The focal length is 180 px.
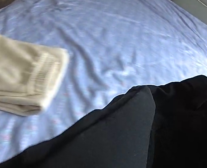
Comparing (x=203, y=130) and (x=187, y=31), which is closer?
(x=203, y=130)

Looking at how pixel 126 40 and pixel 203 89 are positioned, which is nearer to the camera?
pixel 203 89

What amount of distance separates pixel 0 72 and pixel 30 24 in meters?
0.307

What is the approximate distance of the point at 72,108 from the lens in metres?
0.441

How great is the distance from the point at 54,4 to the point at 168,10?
936mm

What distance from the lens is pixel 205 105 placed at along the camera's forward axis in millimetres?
181

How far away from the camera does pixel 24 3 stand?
0.732 m

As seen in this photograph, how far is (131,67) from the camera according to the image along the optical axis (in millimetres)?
637

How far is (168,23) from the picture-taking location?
3.881ft

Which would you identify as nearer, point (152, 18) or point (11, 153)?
point (11, 153)

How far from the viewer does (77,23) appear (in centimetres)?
71.4

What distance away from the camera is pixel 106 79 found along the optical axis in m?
0.547

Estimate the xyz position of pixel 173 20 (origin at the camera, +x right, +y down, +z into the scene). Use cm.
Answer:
(50.4, -50.0, 124.9)

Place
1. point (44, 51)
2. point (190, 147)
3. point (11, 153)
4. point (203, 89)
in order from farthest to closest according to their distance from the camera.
point (44, 51) > point (11, 153) > point (203, 89) > point (190, 147)

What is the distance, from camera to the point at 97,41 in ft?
2.201

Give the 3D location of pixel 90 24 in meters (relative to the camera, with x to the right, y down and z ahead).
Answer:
(-0.056, -0.254, 0.742)

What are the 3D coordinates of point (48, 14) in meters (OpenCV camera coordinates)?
(-0.224, -0.301, 0.704)

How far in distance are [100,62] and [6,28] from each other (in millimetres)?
358

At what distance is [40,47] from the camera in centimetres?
47.7

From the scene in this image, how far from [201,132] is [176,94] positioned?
1.95 inches

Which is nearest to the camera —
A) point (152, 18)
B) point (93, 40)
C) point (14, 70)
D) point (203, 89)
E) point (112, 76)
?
point (203, 89)

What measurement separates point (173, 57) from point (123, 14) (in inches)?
14.12

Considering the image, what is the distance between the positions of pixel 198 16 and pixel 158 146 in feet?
5.860
